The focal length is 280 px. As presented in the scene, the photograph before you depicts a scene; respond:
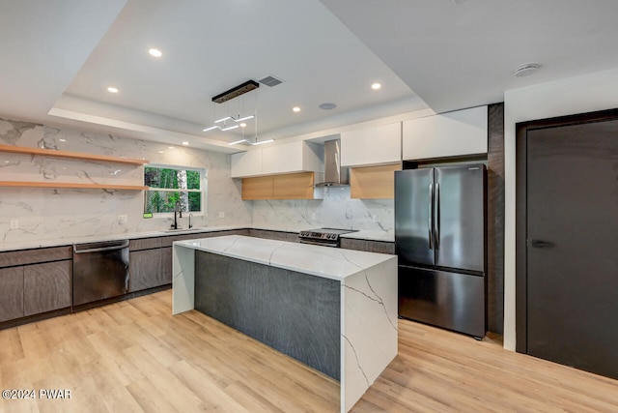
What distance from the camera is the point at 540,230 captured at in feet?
8.04

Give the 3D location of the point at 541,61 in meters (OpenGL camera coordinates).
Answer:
(1.69, 1.05, -2.05)

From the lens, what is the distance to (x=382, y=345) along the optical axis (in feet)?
7.30

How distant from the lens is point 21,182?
10.9ft

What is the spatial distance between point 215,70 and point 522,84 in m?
2.76

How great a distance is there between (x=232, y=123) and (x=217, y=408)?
3.83m

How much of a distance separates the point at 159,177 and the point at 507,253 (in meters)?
4.98

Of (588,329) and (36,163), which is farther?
(36,163)

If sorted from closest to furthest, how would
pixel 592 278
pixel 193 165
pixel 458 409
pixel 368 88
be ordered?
pixel 458 409
pixel 592 278
pixel 368 88
pixel 193 165

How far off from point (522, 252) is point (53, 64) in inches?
163

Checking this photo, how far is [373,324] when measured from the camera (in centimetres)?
208

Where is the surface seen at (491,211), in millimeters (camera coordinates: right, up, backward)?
(1918, -51, -2975)

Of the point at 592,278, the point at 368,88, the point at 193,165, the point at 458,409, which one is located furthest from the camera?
the point at 193,165

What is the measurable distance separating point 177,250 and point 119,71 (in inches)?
77.0

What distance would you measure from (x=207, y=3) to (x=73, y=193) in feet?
11.4

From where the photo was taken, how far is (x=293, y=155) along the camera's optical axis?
4680 mm

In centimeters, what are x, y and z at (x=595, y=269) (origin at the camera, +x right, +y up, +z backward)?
(225, -49, -222)

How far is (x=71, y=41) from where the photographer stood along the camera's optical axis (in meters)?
1.84

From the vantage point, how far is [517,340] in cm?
254

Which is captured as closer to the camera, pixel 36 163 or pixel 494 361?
pixel 494 361

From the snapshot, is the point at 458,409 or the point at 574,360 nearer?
the point at 458,409

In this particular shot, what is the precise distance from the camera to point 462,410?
181 centimetres

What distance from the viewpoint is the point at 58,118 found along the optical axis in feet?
10.9
